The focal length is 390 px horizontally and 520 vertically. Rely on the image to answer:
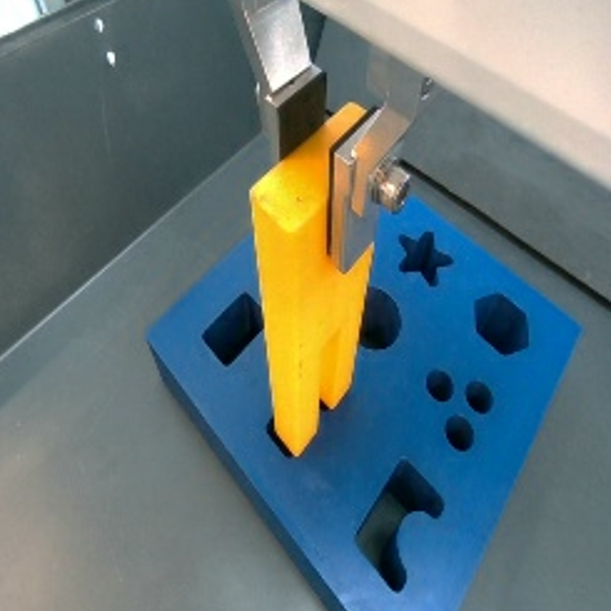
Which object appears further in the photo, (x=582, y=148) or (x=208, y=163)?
(x=208, y=163)

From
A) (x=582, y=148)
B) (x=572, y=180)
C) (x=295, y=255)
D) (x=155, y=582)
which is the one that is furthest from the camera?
(x=572, y=180)

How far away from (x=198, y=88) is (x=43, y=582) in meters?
0.329

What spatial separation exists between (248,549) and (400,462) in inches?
4.34

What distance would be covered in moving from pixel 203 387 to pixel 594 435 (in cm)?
30.1

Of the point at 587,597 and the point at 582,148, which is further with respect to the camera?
the point at 587,597

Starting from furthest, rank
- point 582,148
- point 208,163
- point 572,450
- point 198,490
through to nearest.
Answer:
point 208,163, point 572,450, point 198,490, point 582,148

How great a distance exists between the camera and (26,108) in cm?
28.3

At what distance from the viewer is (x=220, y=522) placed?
0.265m

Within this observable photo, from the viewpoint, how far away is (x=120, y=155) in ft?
1.130

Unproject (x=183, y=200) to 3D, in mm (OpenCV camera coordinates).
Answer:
(-128, -82, 404)

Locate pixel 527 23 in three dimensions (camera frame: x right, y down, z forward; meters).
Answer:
(0.035, -0.033, 0.060)

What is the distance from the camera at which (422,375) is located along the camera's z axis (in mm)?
266

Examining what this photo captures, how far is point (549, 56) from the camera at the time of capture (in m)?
0.060

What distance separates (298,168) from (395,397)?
162 millimetres

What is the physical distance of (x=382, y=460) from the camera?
23.9 cm

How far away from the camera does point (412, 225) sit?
330mm

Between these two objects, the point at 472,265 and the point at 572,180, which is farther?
the point at 572,180

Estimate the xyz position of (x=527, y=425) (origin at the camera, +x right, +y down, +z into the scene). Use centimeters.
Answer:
(14.5, 5.9, 25.4)

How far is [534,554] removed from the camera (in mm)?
265

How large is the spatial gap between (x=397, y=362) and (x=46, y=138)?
296 mm

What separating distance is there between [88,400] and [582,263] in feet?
1.455

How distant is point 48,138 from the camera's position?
0.299 m
